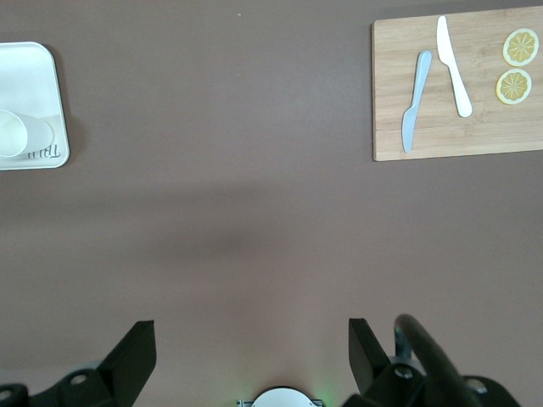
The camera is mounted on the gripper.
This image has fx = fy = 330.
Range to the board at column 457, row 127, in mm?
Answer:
about 587 mm
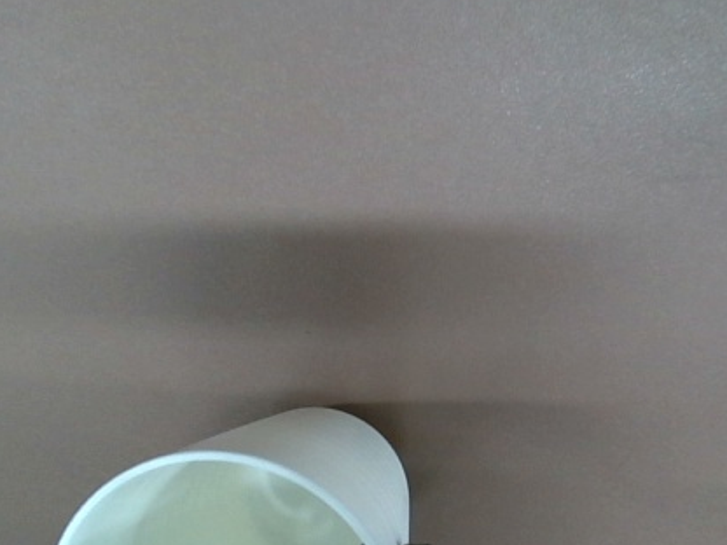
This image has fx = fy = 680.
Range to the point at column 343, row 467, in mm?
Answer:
about 155 mm
